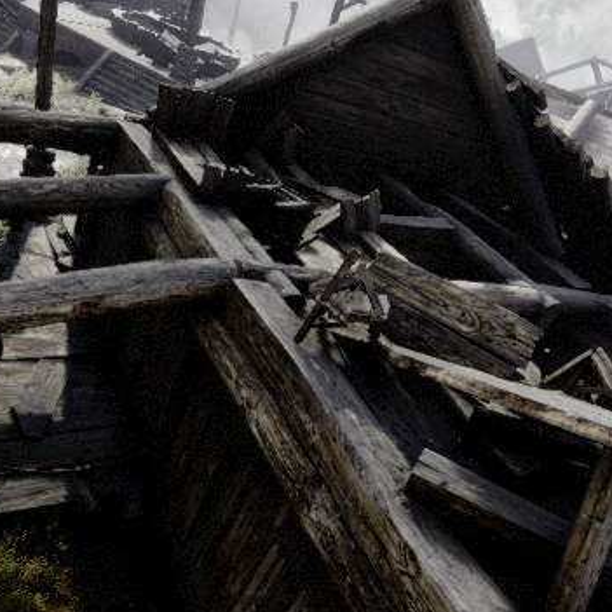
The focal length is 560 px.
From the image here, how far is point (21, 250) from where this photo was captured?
10733mm

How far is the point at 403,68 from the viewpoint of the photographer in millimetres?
10460

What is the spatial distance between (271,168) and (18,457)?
542 cm

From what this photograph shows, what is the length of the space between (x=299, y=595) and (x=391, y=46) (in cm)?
903

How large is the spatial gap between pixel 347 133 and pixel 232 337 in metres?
6.66

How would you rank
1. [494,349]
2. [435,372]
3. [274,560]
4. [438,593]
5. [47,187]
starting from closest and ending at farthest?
[438,593] → [435,372] → [274,560] → [494,349] → [47,187]

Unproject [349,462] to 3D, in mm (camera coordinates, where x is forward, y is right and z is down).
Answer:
(3643, 289, 1063)

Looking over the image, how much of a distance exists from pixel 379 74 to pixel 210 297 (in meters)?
6.69

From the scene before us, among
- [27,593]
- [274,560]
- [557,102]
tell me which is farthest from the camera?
[557,102]

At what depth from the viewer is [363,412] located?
4.06 meters

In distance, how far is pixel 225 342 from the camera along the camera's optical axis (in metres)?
5.00

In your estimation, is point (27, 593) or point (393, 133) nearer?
point (27, 593)

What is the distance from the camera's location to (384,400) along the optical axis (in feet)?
14.6

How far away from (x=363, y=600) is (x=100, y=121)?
7521 millimetres

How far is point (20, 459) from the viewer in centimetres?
620

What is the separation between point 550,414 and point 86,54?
2538cm

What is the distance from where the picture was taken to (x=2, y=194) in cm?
610

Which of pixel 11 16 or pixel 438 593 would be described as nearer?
pixel 438 593

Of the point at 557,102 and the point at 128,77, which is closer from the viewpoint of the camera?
the point at 557,102

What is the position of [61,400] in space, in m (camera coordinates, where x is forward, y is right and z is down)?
(7.33, -3.32, 1.30)

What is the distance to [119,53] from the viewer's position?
75.4 feet

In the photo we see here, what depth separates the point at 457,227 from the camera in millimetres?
9430

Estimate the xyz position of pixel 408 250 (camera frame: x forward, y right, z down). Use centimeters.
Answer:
(915, 161, -82)
